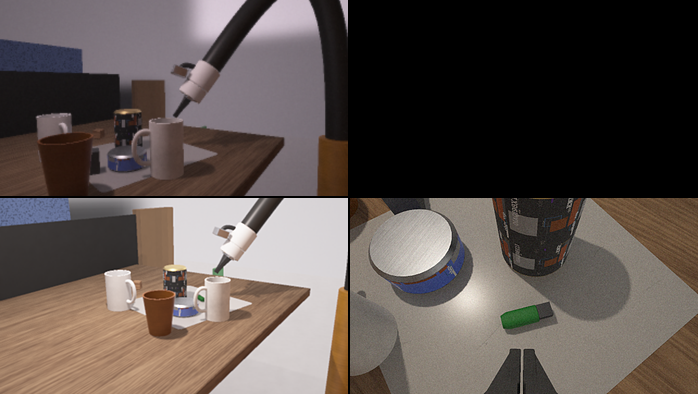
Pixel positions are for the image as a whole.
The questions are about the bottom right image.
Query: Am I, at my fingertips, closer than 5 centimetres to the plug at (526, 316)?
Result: no
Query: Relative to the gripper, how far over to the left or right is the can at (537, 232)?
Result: right by 1.1 centimetres
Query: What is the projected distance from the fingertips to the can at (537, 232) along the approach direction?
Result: about 6.6 centimetres
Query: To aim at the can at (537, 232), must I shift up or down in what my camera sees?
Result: up
